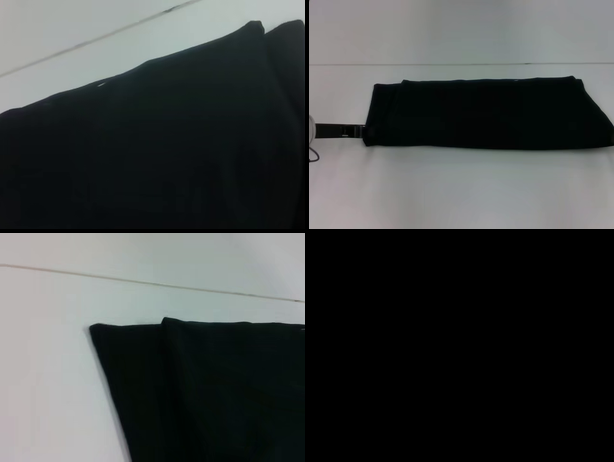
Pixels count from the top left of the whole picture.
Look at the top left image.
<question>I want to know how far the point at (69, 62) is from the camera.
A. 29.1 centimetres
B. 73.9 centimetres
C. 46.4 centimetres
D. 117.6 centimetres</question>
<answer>C</answer>
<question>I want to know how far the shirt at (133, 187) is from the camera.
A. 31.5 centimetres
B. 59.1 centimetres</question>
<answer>A</answer>
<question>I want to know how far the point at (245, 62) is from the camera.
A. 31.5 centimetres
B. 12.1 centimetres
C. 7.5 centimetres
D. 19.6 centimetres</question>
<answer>A</answer>
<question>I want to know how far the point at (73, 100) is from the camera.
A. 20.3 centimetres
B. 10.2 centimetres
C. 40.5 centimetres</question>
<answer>C</answer>
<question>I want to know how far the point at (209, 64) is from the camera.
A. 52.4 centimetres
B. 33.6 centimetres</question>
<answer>B</answer>
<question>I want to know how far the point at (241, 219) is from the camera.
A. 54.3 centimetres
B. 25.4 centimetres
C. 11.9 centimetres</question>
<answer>B</answer>
